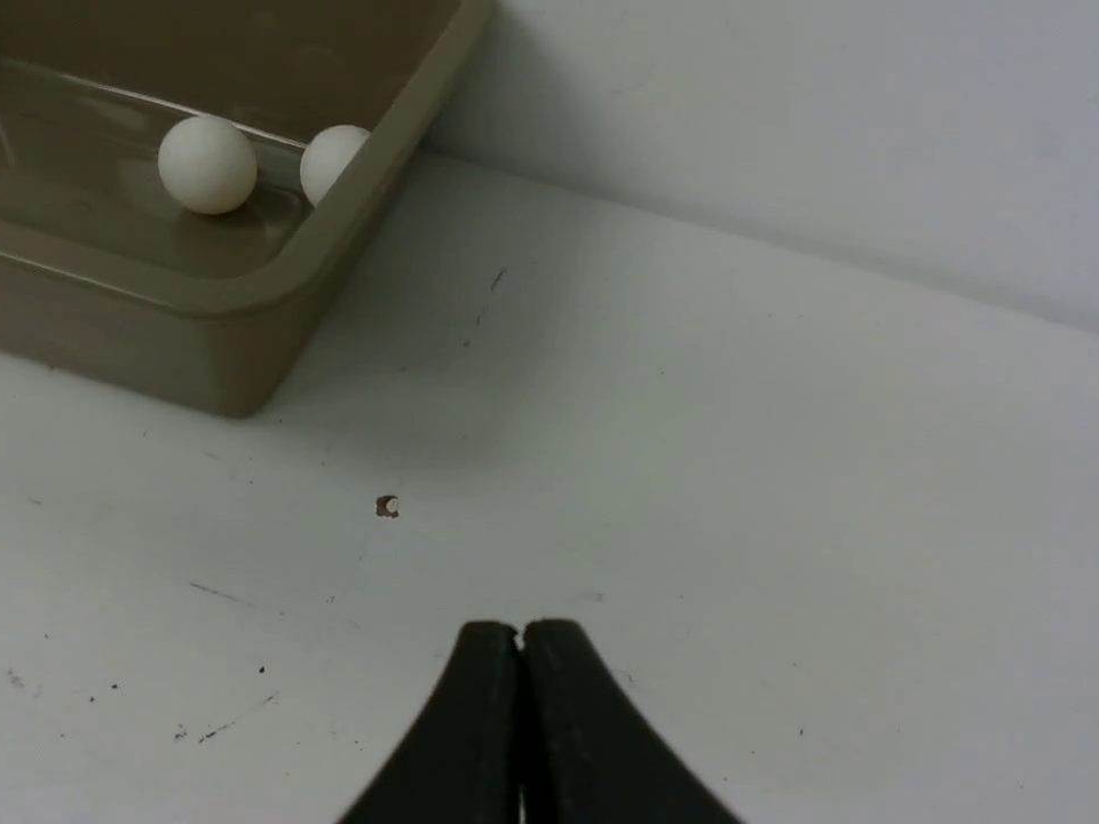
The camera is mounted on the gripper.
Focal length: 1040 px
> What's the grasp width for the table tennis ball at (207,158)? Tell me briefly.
Looks like 4.0 cm.
